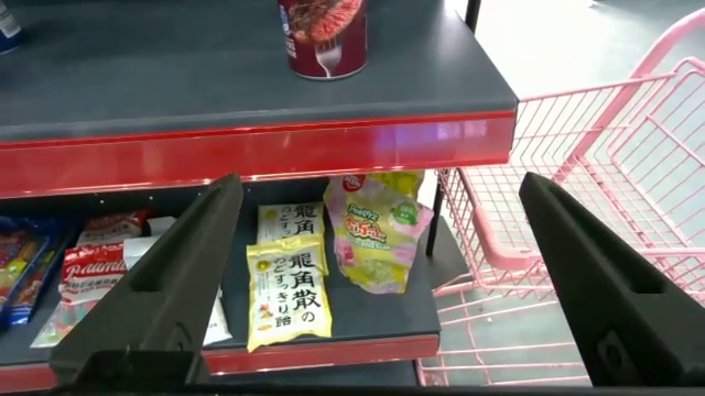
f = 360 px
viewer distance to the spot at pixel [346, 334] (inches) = 24.6
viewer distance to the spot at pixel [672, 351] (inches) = 2.5
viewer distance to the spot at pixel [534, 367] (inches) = 41.2
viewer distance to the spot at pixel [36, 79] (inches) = 12.8
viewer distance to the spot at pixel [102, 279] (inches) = 23.9
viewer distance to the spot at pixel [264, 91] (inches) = 11.5
